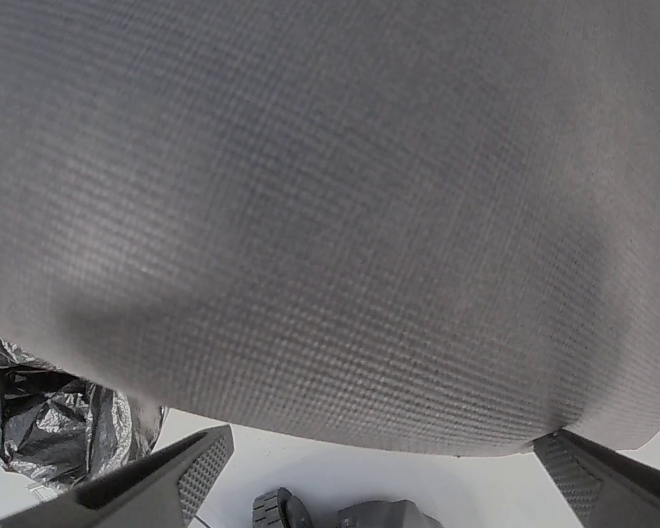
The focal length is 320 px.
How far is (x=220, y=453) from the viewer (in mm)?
83

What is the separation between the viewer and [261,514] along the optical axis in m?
0.455

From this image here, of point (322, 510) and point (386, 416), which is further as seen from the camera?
point (322, 510)

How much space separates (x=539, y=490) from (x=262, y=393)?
100.3 cm

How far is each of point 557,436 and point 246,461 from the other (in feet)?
1.956

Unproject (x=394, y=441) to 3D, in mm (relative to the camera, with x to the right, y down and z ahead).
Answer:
(15, 45, 72)

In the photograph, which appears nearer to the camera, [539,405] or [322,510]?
[539,405]

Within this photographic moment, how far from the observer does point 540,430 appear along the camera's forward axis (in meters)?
0.076

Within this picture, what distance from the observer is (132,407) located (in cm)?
25.1

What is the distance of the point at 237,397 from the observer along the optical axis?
6.3cm

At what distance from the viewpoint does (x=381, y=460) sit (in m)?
0.563

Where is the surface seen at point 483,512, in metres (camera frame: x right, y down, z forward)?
(0.369, 0.632, 0.614)

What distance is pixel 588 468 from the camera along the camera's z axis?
0.167 ft

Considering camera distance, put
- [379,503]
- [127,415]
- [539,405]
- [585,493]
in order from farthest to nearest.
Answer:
[379,503], [127,415], [539,405], [585,493]

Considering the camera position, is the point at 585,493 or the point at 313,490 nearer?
the point at 585,493

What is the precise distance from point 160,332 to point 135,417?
281mm

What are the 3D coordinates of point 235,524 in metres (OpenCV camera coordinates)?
(-0.208, 0.517, 0.525)

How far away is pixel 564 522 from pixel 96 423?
1.127 m

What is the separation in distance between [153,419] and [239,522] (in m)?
0.424

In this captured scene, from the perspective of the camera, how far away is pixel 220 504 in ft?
1.718

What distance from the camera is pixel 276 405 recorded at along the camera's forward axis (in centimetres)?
6.4

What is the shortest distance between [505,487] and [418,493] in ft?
0.849

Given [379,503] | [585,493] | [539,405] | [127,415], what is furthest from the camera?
[379,503]
